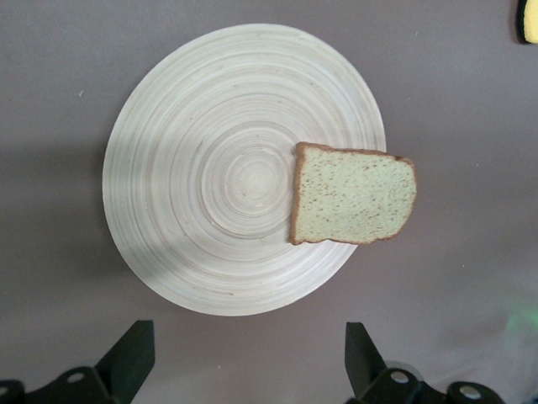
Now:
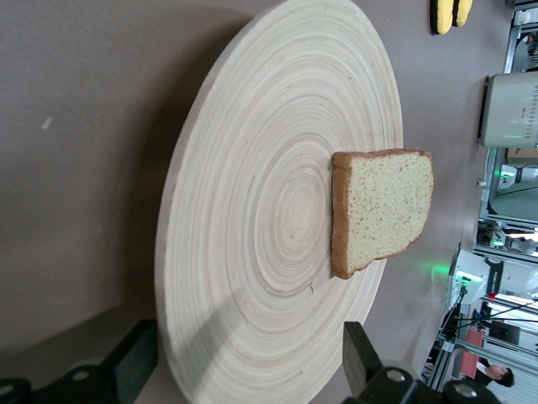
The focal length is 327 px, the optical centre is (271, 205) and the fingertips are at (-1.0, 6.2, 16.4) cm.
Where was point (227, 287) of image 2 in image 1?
[169, 204]
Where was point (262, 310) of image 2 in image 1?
[203, 234]
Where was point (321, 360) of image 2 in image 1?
[256, 297]
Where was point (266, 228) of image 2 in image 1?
[216, 180]
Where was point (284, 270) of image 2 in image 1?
[233, 216]
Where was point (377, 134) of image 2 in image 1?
[354, 134]
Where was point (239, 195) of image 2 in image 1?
[185, 150]
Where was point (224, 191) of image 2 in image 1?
[168, 144]
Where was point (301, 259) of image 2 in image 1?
[253, 215]
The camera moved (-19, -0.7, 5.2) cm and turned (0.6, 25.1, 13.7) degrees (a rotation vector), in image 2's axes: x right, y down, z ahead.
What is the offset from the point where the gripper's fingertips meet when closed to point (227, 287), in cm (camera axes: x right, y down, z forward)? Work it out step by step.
Same point in image 1: (169, 204)
Lens distortion: small
Corrected for the turn = (169, 204) rotated by (-0.6, -25.1, -13.7) degrees = (-22, 260)
Disparity in x = -22 − 227 = -249 px
Pixels from centre = -22 − 271 = -293 px
Depth = (focal length × move right − pixels from centre × move ahead) / disparity = (327 × (-19) − (-293) × 5.2) / (-249) = (-6213 − (-1523.6)) / (-249) = -4689.4 / (-249) = 18.8 cm
Right of the camera = (x − centre x) × depth / focal length = (227 − 271) × 18.8 / 327 = -2.5 cm
Down from the camera = (y − centre y) × depth / focal length = (287 − 205) × 18.8 / 327 = 4.7 cm
Offset = (right, down, depth) − fingertips = (-2.5, 4.7, 18.8) − (-1.0, 6.2, 16.4) = (-1.5, -1.5, 2.4) cm
Would the fingertips close on that exact spot? no
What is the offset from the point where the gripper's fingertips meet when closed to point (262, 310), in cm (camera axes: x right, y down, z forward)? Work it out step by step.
Same point in image 1: (203, 234)
Lens distortion: small
Corrected for the turn = (203, 234) rotated by (-0.6, -25.1, -13.7) degrees = (40, 282)
Disparity in x = 40 − 262 = -222 px
Pixels from centre = 40 − 271 = -231 px
Depth = (focal length × move right − pixels from centre × move ahead) / disparity = (327 × (-19) − (-231) × 5.2) / (-222) = (-6213 − (-1201.2)) / (-222) = -5011.8 / (-222) = 22.6 cm
Right of the camera = (x − centre x) × depth / focal length = (262 − 271) × 22.6 / 327 = -0.6 cm
Down from the camera = (y − centre y) × depth / focal length = (310 − 205) × 22.6 / 327 = 7.3 cm
Offset = (right, down, depth) − fingertips = (-0.6, 7.3, 22.6) − (-1.0, 6.2, 16.4) = (0.4, 1.1, 6.2) cm
Would the fingertips close on that exact spot? no
